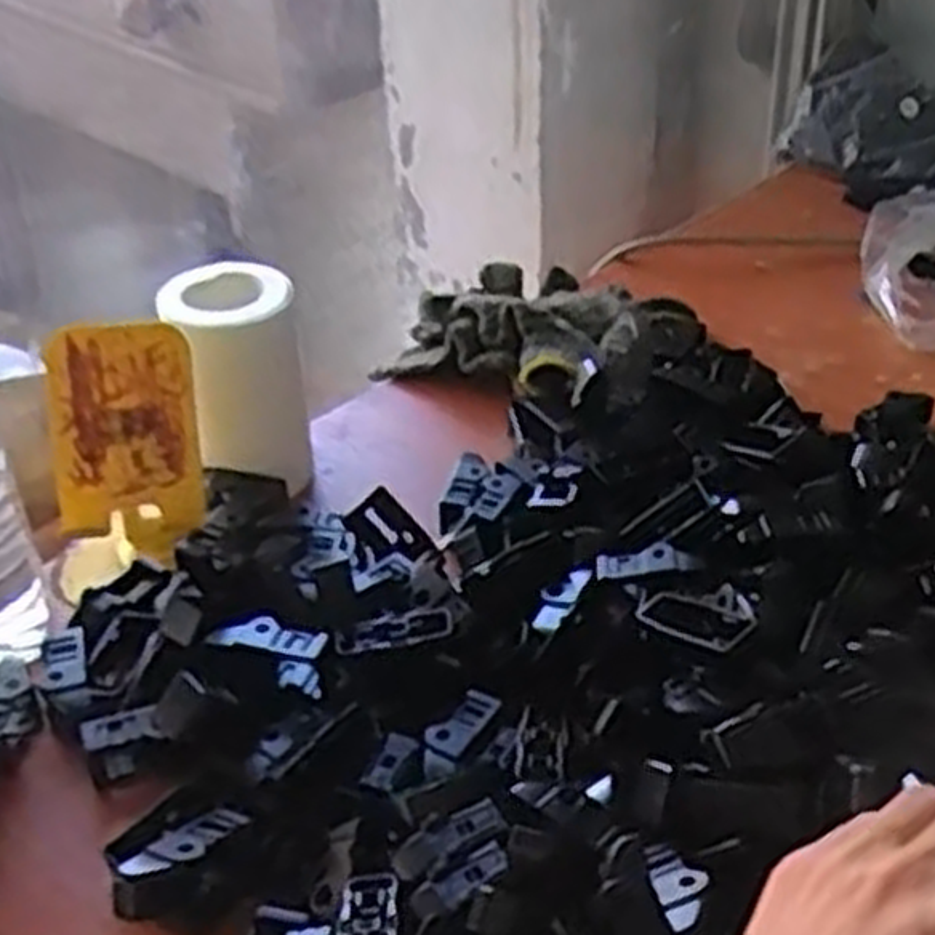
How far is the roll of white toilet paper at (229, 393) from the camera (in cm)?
63.2
